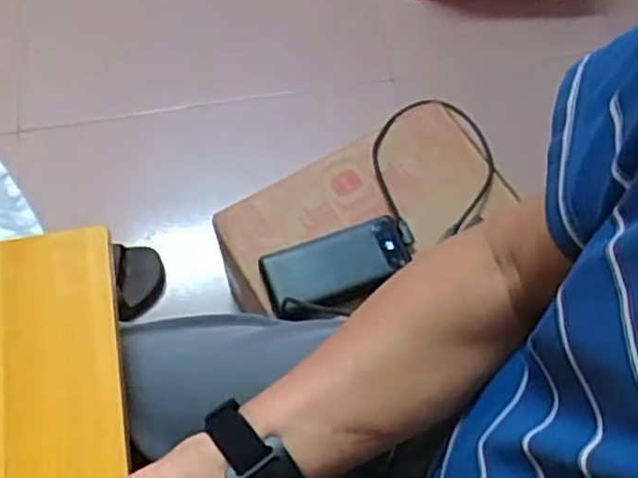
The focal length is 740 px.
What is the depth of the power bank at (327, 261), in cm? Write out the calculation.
Edges: (268, 296), (413, 246)
Physical size ~ 16.6 cm
Size in the image = sqrt((413 - 268)**2 + (296 - 246)**2) = 153 px
Depth = focal length * physical size / size in the image = 740 * 16.6 / 153 = 80.3 cm
